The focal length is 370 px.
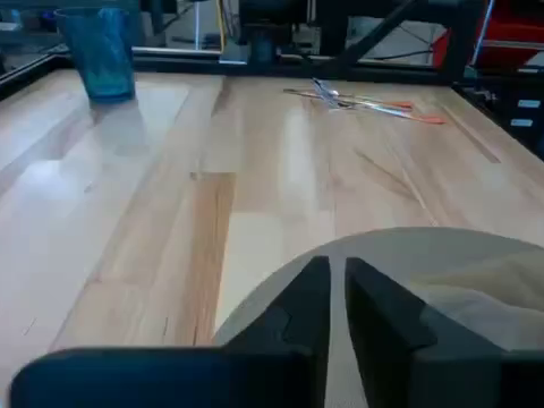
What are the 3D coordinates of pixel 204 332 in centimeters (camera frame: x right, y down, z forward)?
(-4.0, 7.7, 22.1)

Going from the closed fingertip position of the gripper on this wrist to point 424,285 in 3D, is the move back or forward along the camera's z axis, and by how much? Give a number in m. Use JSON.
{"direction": "forward", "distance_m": 0.134}

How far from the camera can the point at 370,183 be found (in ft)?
1.170

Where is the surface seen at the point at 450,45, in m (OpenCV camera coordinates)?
(0.344, -0.305, 0.680)

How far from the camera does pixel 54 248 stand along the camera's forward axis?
27.5cm

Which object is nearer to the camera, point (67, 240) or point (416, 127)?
point (67, 240)

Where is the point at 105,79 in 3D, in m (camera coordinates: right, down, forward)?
(-0.239, -0.180, 0.556)

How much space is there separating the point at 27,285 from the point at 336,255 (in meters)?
0.208

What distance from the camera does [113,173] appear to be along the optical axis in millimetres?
354

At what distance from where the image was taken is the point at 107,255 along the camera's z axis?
10.50 inches

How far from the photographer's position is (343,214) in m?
0.315

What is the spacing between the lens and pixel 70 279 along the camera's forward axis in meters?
0.253

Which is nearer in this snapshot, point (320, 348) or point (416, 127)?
point (320, 348)

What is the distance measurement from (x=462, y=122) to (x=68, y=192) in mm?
485

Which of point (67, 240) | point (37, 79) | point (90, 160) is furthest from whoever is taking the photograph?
point (37, 79)

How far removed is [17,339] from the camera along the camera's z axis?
0.218 m

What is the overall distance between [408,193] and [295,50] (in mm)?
459

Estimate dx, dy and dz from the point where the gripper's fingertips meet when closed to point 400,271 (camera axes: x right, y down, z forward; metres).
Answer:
(0.075, 0.029, 0.155)

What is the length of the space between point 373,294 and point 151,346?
172 millimetres

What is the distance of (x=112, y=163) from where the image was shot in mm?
369

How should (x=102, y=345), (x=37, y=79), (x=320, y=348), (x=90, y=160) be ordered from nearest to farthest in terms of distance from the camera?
1. (x=320, y=348)
2. (x=102, y=345)
3. (x=90, y=160)
4. (x=37, y=79)

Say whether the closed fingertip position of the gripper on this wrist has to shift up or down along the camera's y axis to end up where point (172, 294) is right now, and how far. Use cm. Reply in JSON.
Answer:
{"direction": "down", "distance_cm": 3.8}

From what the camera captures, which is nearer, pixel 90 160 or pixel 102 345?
pixel 102 345

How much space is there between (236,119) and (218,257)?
0.805ft

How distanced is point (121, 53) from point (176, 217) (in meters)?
0.365

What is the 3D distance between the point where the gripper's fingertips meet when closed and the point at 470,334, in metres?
0.050

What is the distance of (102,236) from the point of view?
0.929 feet
